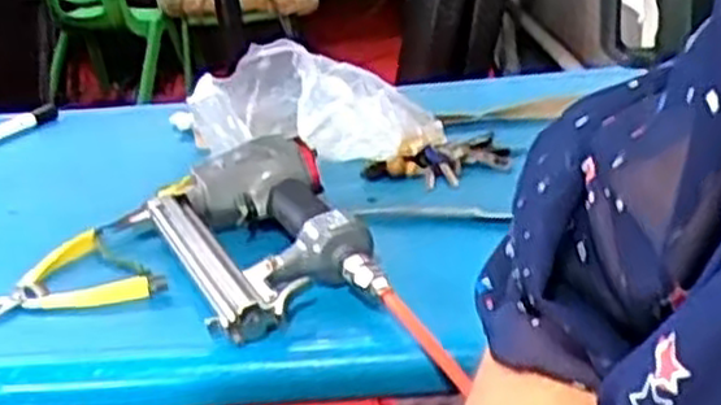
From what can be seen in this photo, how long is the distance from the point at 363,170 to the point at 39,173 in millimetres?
358

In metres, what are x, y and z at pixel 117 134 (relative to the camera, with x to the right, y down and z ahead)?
(-0.302, -0.085, 1.156)

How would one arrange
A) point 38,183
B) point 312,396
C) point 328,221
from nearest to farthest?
point 312,396, point 328,221, point 38,183

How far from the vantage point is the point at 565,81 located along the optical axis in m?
1.141

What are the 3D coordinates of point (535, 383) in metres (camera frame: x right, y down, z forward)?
(0.058, 0.060, 0.306)

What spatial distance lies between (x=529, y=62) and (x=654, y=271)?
2364 millimetres

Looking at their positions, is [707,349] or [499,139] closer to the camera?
[707,349]

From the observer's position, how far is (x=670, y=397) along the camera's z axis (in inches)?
8.62

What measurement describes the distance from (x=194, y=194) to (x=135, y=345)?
0.624ft

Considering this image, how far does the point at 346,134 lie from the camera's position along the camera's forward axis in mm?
869

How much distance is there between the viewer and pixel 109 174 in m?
1.037

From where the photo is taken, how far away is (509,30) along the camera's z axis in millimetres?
2223

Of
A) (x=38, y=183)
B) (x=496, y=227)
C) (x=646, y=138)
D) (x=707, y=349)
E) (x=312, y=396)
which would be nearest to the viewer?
(x=707, y=349)

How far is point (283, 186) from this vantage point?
81.3 cm

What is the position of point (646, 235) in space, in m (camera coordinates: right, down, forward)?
(0.080, 0.009, 0.261)

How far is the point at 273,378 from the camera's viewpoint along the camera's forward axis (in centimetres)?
64.4

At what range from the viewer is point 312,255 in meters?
0.713

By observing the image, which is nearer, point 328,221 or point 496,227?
point 328,221

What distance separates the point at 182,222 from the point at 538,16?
1770 millimetres

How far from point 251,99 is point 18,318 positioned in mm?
356

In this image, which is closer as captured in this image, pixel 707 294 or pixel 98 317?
pixel 707 294

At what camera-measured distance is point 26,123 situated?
116.2 centimetres

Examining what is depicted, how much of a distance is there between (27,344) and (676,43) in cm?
55.3
